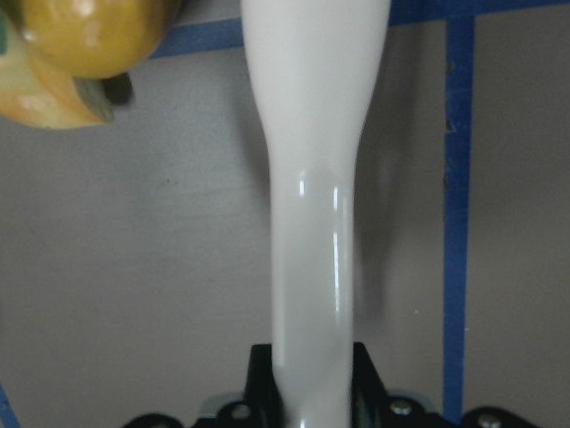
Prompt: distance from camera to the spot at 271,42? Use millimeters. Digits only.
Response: 118

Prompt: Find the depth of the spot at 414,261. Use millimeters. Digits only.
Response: 199

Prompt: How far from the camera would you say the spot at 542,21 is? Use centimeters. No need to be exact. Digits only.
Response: 16

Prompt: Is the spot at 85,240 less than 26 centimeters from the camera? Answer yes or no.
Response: Yes

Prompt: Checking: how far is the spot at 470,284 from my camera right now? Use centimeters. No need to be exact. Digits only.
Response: 20

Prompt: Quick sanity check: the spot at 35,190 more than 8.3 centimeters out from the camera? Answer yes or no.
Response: Yes

